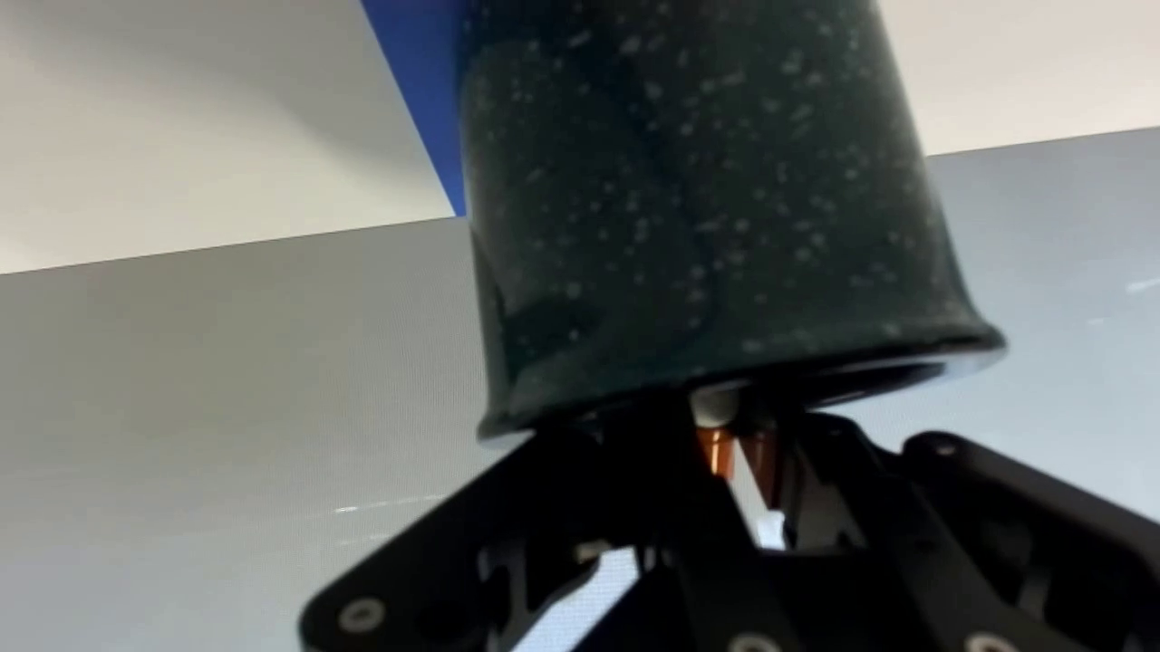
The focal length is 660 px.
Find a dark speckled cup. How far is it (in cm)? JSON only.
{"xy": [710, 241], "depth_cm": 9.6}
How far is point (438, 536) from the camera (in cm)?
9.6
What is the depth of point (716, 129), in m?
0.102
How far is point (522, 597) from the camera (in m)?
0.105
